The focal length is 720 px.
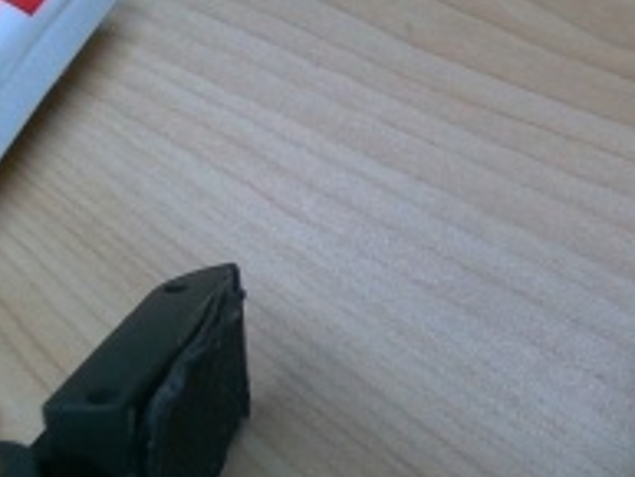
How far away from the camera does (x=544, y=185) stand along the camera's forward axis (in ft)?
0.397

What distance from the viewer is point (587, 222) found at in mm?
116

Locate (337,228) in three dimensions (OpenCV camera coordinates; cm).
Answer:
(0.4, -0.2, 12.2)

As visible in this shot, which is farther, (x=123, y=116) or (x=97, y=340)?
(x=123, y=116)

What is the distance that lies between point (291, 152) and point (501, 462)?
0.216ft

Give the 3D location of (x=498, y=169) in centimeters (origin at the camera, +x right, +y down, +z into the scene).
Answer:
(3.2, -1.2, 12.4)

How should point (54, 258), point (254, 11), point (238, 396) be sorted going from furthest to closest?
point (254, 11)
point (54, 258)
point (238, 396)

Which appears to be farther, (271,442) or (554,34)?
(554,34)

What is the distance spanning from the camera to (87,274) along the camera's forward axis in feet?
0.407

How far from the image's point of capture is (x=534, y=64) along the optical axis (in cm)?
13.6

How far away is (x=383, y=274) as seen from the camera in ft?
0.382

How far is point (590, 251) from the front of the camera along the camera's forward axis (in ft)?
0.372

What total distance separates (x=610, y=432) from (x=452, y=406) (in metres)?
0.023

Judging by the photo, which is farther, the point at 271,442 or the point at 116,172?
the point at 116,172

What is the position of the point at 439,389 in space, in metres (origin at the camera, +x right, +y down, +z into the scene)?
(0.018, 0.023, 0.105)

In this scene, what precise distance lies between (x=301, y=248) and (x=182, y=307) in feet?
0.133

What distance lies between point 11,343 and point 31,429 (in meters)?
0.015

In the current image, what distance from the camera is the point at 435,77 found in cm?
13.8

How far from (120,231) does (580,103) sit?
0.086 meters

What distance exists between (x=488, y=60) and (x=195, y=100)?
0.057 meters

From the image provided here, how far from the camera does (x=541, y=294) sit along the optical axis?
111mm

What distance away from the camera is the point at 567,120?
12.8 centimetres

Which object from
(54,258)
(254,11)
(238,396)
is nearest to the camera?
(238,396)
